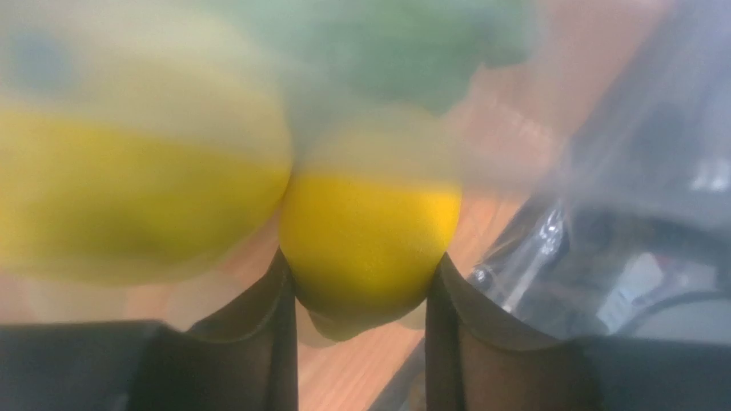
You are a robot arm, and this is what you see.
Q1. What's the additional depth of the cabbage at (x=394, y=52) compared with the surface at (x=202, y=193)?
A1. Approximately 1.5 in.

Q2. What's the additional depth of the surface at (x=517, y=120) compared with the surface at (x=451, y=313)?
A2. Approximately 6.0 in.

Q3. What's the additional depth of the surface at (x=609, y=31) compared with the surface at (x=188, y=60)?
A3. Approximately 4.5 in.

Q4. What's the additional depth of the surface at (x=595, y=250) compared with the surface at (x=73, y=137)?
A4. Approximately 5.8 in.

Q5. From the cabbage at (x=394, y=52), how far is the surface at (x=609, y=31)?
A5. Straight line: 7.6 in.

